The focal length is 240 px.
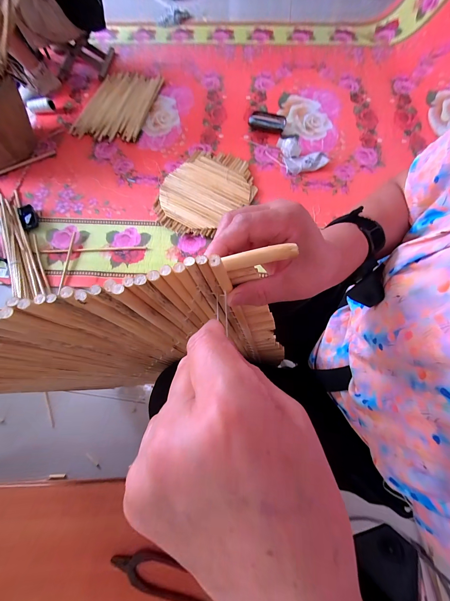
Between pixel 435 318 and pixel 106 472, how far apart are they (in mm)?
734

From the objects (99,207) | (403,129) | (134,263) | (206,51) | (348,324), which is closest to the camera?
(348,324)

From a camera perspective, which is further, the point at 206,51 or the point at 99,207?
the point at 206,51

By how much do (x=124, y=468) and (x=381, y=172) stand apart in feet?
4.237

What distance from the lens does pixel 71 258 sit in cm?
82.6

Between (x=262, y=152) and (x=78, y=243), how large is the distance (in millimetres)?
789

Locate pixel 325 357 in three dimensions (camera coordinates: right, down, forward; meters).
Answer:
(0.147, 0.082, 0.355)

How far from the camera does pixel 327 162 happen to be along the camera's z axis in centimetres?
93.7

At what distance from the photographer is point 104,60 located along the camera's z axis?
46.31 inches

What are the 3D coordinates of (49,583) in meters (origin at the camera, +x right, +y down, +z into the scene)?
(-0.261, 0.420, 0.362)

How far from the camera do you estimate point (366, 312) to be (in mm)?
288

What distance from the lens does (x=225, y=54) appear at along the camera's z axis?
115.8 centimetres

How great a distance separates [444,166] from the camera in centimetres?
23.5

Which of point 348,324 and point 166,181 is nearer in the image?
point 348,324

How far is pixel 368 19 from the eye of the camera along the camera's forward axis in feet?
4.058

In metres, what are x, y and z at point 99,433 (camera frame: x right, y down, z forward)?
(-0.345, 0.366, 0.672)

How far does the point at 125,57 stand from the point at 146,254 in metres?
1.113

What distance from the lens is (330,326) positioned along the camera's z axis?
1.191 feet

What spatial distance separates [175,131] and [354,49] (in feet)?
3.269

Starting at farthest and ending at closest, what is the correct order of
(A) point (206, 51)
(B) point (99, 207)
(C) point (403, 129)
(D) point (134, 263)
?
(A) point (206, 51) → (C) point (403, 129) → (B) point (99, 207) → (D) point (134, 263)

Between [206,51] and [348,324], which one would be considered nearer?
[348,324]

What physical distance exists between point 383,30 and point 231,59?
0.798 meters

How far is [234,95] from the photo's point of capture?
1.156 meters
